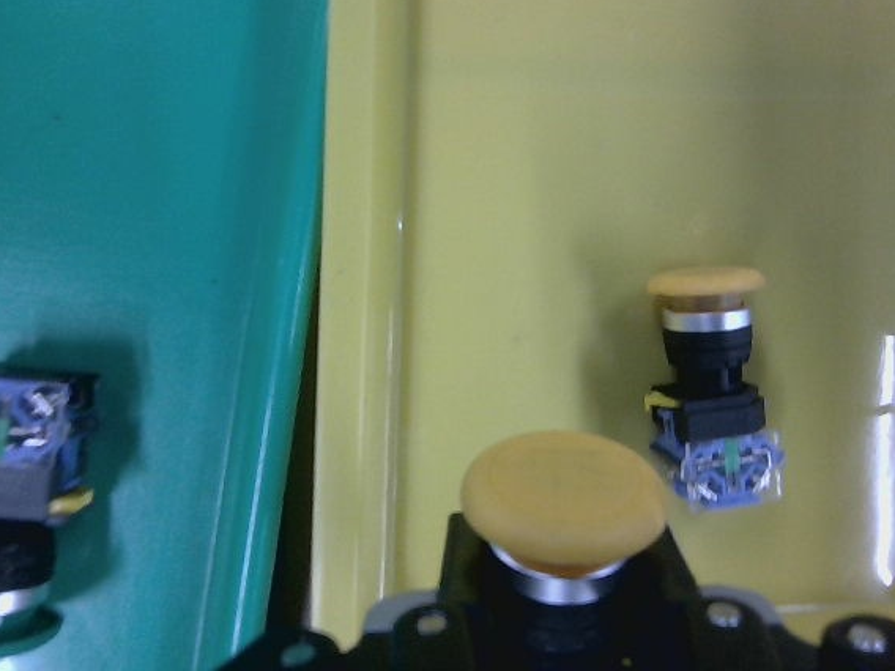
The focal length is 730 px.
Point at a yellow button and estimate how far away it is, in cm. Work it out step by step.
Position in the image: (569, 501)
Opposite edges: (462, 504), (665, 504)
Size in the image = 665 - 462 = 203 px
Actual size ≈ 4.0 cm
Depth = focal length · actual size / size in the image = 730 · 4.0 / 203 = 14.4 cm
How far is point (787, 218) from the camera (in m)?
0.274
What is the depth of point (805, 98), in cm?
27.5
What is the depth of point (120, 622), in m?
0.234
